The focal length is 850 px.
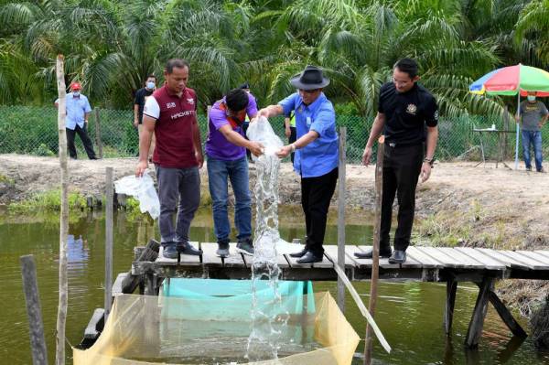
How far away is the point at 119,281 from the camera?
315 inches

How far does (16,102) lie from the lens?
21891mm

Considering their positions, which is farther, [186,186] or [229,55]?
[229,55]

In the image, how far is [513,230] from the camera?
11.2m

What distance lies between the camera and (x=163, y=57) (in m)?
19.1

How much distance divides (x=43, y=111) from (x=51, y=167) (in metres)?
1.90

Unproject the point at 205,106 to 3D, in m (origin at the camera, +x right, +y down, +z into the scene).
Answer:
(-1.69, -1.85, 20.78)

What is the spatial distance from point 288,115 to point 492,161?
44.3ft

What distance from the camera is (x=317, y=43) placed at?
2111cm

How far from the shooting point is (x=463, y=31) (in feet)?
73.8

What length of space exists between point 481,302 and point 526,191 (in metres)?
6.29

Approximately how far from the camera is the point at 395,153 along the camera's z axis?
700cm

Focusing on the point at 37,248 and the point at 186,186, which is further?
the point at 37,248

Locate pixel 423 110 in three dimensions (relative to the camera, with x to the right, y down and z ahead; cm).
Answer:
(119, -58, 681)

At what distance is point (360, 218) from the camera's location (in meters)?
15.9

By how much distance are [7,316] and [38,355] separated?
14.9ft

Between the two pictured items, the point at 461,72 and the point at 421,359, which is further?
the point at 461,72

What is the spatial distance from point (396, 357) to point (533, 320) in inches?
68.6

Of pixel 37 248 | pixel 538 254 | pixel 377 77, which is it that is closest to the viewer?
pixel 538 254

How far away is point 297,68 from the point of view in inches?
758

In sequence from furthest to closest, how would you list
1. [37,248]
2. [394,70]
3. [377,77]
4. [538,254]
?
[377,77], [37,248], [538,254], [394,70]

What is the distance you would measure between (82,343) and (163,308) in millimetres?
974

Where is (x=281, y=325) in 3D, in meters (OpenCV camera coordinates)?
(0.06, 1.19, 7.11)
